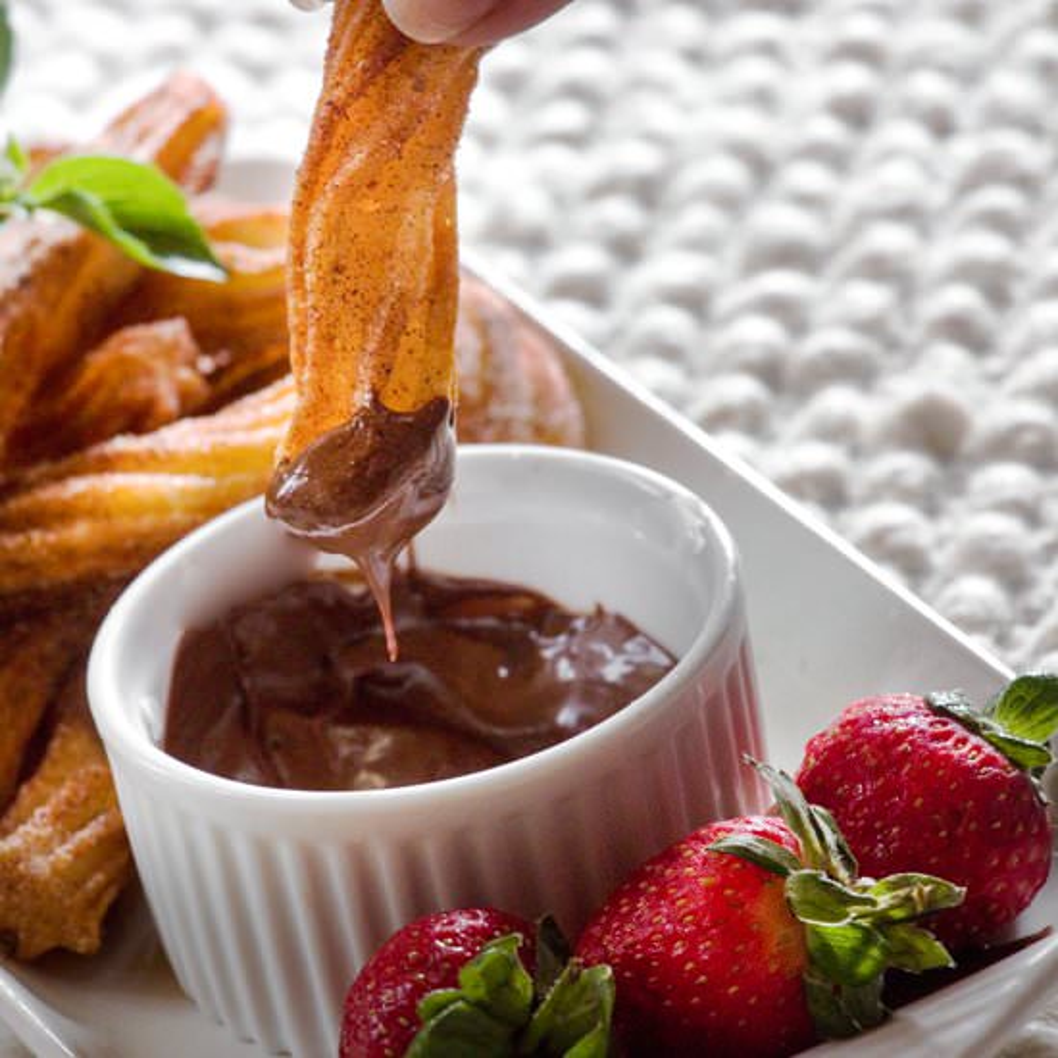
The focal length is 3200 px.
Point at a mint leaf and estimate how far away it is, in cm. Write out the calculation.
Pixel: (127, 212)
Opposite edges: (45, 168), (224, 270)
Size in the image = sqrt((224 - 45)**2 + (270 - 168)**2) = 206 px
Physical size ~ 2.7 cm
Distance = focal length * physical size / size in the image = 3200 * 2.7 / 206 = 41.9 cm
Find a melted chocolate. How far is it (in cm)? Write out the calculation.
Pixel: (410, 706)
Opposite edges: (172, 703), (672, 660)
Size in the image = sqrt((672 - 172)**2 + (703 - 660)**2) = 502 px
Physical size ~ 5.9 cm
Distance = focal length * physical size / size in the image = 3200 * 5.9 / 502 = 37.6 cm
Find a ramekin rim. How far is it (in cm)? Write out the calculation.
Pixel: (418, 791)
Opposite edges: (100, 733), (735, 601)
Size in the image = sqrt((735 - 100)**2 + (733 - 601)**2) = 649 px
Physical size ~ 7.2 cm
Distance = focal length * physical size / size in the image = 3200 * 7.2 / 649 = 35.5 cm
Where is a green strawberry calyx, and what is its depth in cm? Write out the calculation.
Pixel: (845, 912)
Opposite edges: (747, 758), (887, 1012)
Size in the image = sqrt((887 - 747)**2 + (1012 - 758)**2) = 290 px
Physical size ~ 2.9 cm
Distance = focal length * physical size / size in the image = 3200 * 2.9 / 290 = 32.0 cm
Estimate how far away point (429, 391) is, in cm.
35.2
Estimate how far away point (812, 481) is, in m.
0.465
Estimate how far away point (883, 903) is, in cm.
31.5
